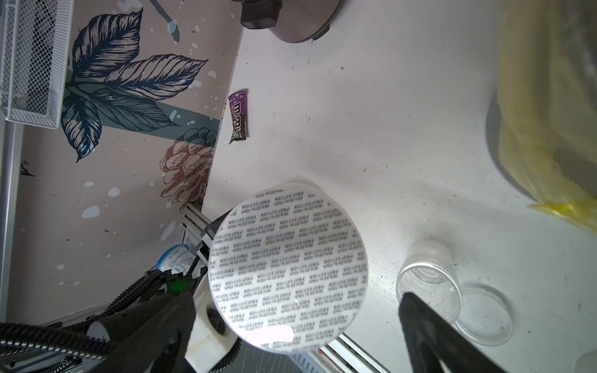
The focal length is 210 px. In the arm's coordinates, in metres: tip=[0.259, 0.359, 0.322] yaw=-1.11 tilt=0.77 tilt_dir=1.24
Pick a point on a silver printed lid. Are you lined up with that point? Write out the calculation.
Silver printed lid: pixel (289, 255)
Where the gripper would land if lowered straight down: (315, 291)
Gap right in the picture ≈ -0.011 m
Gap up in the picture ≈ 0.017 m
Picture right, in the arm's axes = (cos(yaw), sin(yaw)) = (cos(-1.11), sin(-1.11)) = (0.445, -0.896)
Picture up, in the arm's axes = (-sin(yaw), cos(yaw)) = (0.896, 0.445)
Move = gap right × picture right + gap up × picture up = -0.011 × (0.445, -0.896) + 0.017 × (0.896, 0.445) = (0.010, 0.017) m
New position = tip + move = (0.259, 0.359) + (0.010, 0.017) = (0.269, 0.376) m
Distance to move = √(0.010² + 0.017²) = 0.01972 m
Lined up (within 0.02 m)? 0.01972 < 0.02, so yes
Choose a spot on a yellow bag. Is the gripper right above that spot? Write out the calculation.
Yellow bag: pixel (538, 48)
Where the gripper would land if lowered straight down: (315, 291)
Gap right in the picture ≈ 0.092 m
Gap up in the picture ≈ 0.107 m
Picture right, in the arm's axes = (cos(yaw), sin(yaw)) = (cos(-1.11), sin(-1.11)) = (0.445, -0.896)
Picture up, in the arm's axes = (-sin(yaw), cos(yaw)) = (0.896, 0.445)
Move = gap right × picture right + gap up × picture up = 0.092 × (0.445, -0.896) + 0.107 × (0.896, 0.445) = (0.137, -0.035) m
New position = tip + move = (0.259, 0.359) + (0.137, -0.035) = (0.396, 0.324) m
Distance to move = √(0.137² + (-0.035)²) = 0.141 m
Lined up (within 0.02 m)? 0.141 ≥ 0.02, so no
